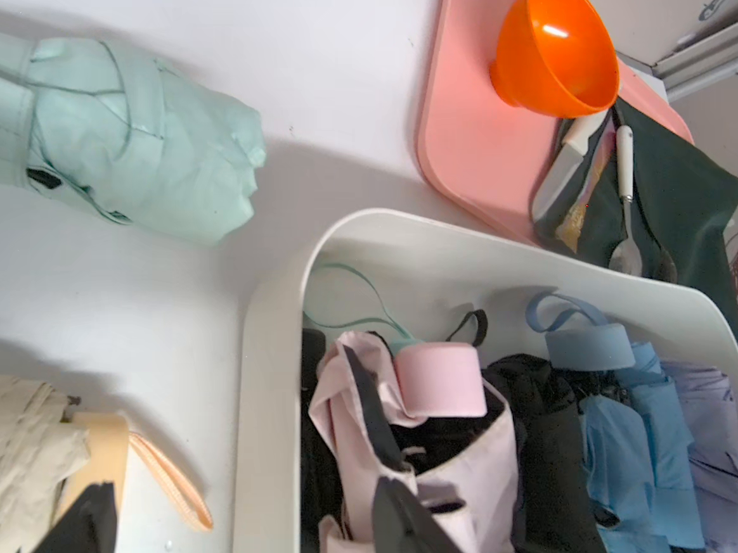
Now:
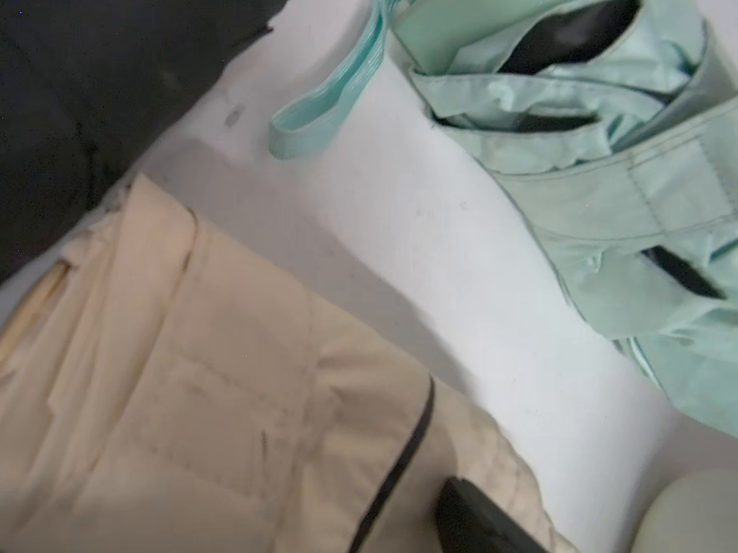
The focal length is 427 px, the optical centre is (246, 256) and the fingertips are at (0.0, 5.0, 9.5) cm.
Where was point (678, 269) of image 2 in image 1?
[42, 177]
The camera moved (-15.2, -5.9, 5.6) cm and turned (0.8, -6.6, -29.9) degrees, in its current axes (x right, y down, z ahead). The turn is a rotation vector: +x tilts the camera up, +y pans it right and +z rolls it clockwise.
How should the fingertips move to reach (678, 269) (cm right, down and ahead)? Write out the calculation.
In image 1: (42, 177)
Lens distortion: small
Corrected for the turn = (42, 177) rotated by (-0.8, 6.6, 29.9) degrees = (159, 111)
Shift in x = 159 − 678 = -519 px
Pixels from centre = 159 − 246 = -87 px
Depth = (focal length × move right − pixels from centre × move ahead) ÷ shift = (427 × (-15.2) − (-87) × 5.6) ÷ (-519) = (-6490.4 − (-487.2)) ÷ (-519) = -6003.2 ÷ (-519) = 11.6 cm
Right of the camera = (x − centre x) × depth ÷ focal length = (678 − 246) × 11.6 ÷ 427 = 11.7 cm
Down from the camera = (y − centre y) × depth ÷ focal length = (269 − 256) × 11.6 ÷ 427 = 0.4 cm
Offset = (right, down, depth) − fingertips = (11.7, 0.4, 11.6) − (0.0, 5.0, 9.5) = (11.7, -4.6, 2.1) cm
Between the fingers? no
